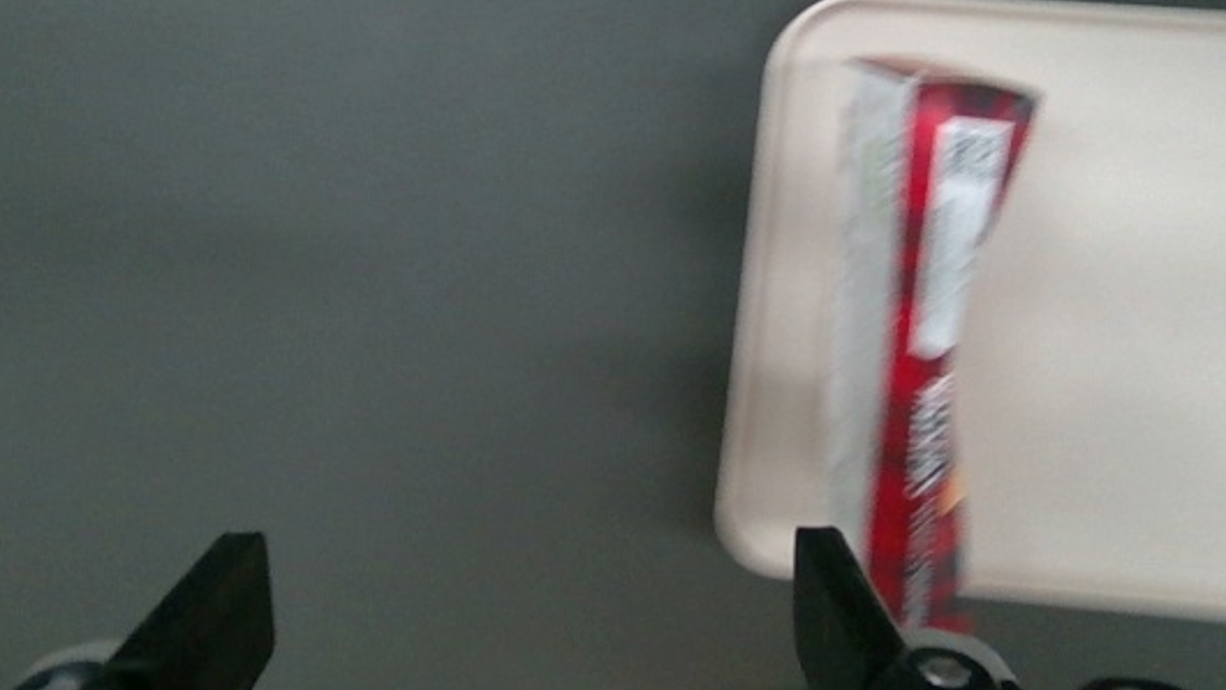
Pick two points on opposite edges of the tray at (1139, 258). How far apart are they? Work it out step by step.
True size ≈ 27.2 cm
Edges: (1018, 597), (1055, 3)
Apparent size = √((1055 - 1018)² + (597 - 3)²) = 595 px
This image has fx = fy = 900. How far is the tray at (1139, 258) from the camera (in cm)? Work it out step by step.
Depth = focal length · true size / apparent size = 900 · 27.2 / 595 = 41.1 cm
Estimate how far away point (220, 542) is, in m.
0.142
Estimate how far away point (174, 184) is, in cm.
40.5
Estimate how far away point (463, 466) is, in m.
0.431
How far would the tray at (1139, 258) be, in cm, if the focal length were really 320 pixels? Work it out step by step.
Depth = focal length · true size / apparent size = 320 · 27.2 / 595 = 14.6 cm
